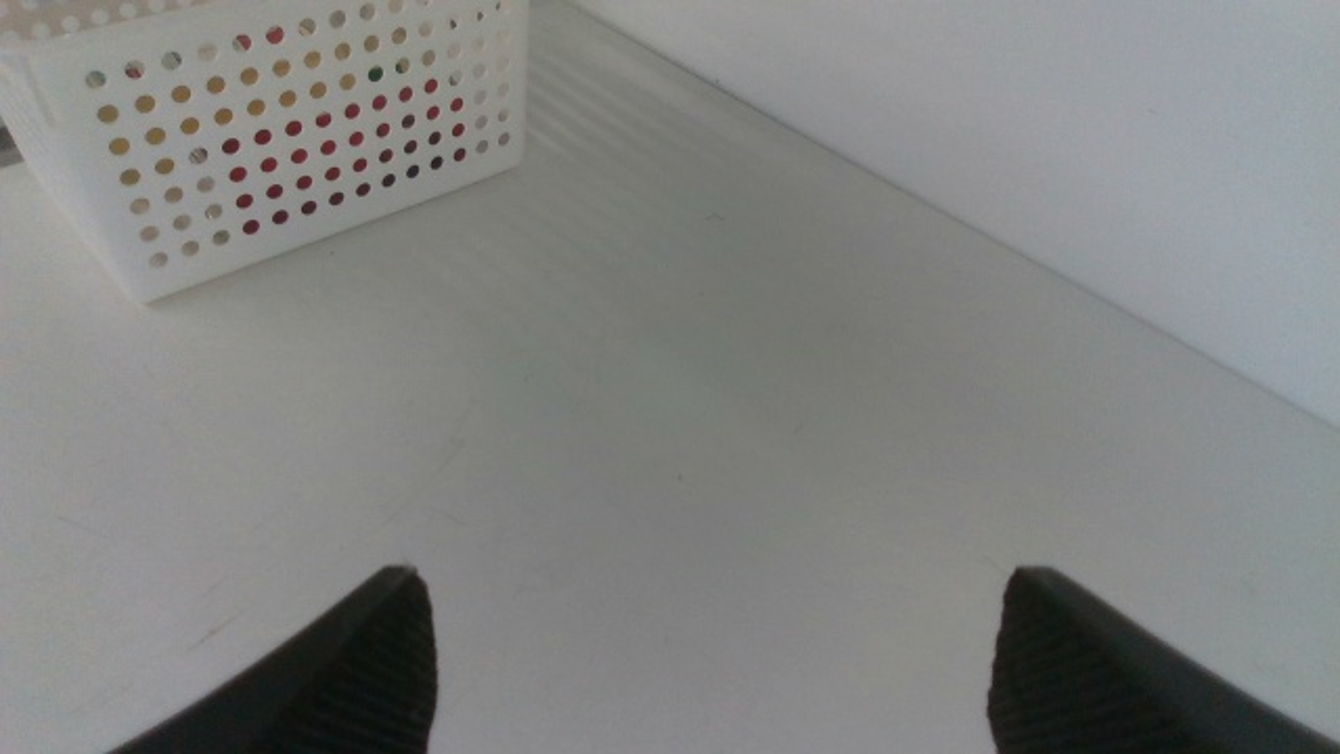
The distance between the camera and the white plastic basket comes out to 0.428 meters.
